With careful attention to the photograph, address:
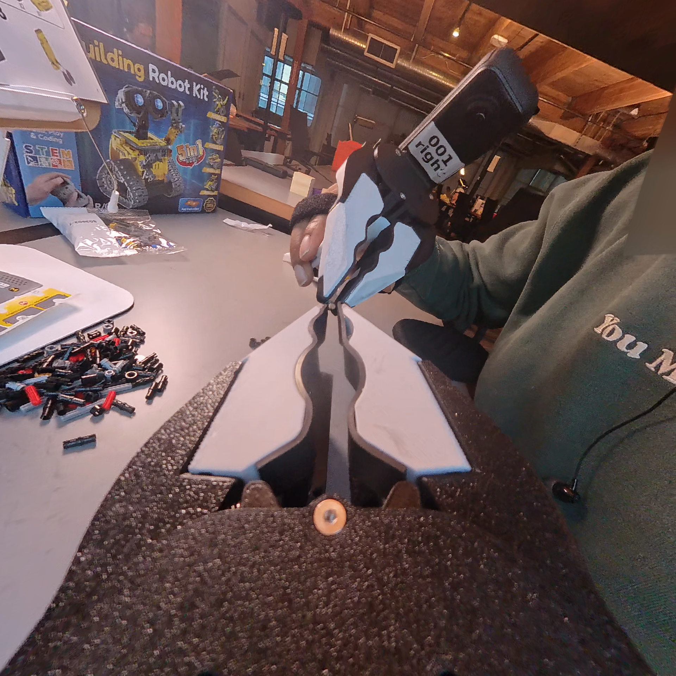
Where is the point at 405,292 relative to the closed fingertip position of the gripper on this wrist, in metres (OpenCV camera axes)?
(0.091, -0.048, 0.234)

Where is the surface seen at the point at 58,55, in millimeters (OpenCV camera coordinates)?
(-225, -227, 228)

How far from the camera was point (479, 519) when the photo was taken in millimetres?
56

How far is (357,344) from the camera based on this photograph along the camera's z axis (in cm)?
10.5

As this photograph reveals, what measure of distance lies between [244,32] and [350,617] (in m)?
6.50

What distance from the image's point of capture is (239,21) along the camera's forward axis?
4194mm

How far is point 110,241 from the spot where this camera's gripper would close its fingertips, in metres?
0.38

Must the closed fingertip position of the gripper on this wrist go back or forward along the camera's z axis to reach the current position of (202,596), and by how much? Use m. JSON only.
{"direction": "back", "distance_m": 0.110}

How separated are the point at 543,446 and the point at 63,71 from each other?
1.613ft

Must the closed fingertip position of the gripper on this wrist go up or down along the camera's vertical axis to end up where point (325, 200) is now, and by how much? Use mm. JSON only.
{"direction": "up", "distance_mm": 83}

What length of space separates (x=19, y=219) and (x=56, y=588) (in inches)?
17.71

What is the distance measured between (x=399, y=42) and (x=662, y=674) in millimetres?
7272

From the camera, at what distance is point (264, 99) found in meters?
4.74

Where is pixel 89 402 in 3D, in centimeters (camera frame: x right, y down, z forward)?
(-18.0, 4.7, 20.6)

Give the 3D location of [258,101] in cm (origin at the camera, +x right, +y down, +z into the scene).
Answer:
(-130.9, -388.2, 465.6)

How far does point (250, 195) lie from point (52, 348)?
1.753 ft

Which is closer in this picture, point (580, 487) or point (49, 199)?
point (580, 487)

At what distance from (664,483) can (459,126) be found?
246mm

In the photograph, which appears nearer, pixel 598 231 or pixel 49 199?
pixel 598 231

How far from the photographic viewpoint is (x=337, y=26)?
4940 mm

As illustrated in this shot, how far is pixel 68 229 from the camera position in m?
0.35

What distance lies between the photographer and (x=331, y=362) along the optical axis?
34.6 cm

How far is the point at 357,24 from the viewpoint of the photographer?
4963mm

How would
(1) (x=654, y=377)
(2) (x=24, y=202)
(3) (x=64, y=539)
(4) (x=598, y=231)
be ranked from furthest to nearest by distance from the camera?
(2) (x=24, y=202) > (4) (x=598, y=231) > (1) (x=654, y=377) > (3) (x=64, y=539)

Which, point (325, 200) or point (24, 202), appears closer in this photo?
point (325, 200)

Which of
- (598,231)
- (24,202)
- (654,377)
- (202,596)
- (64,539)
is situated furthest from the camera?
(24,202)

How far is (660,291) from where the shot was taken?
0.638 ft
